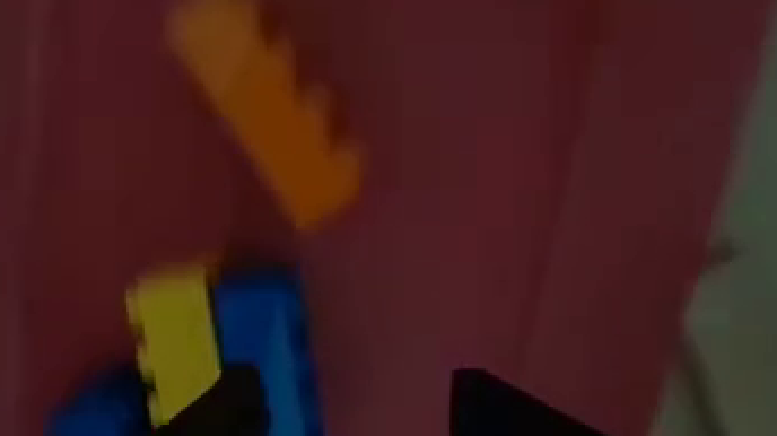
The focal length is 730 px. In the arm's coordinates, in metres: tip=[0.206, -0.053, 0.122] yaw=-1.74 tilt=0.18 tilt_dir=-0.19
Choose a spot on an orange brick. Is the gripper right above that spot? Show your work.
Orange brick: at (260, 102)
Going straight down, the gripper lands at: (333, 272)
Gap right in the image ≈ -0.021 m
Gap up in the image ≈ 0.051 m
Image right, in the arm's axes = (cos(yaw), sin(yaw)) = (cos(-1.74), sin(-1.74)) = (-0.168, -0.986)
Image up, in the arm's axes = (-sin(yaw), cos(yaw)) = (0.986, -0.168)
Move = gap right * image right + gap up * image up = -0.021 * (-0.168, -0.986) + 0.051 * (0.986, -0.168) = (0.054, 0.012) m
New position = tip + move = (0.206, -0.053) + (0.054, 0.012) = (0.260, -0.041) m
Length of the move = sqrt(0.054^2 + 0.012^2) = 0.055 m
Lined up (within 0.02 m)? 0.055 >= 0.02, so no
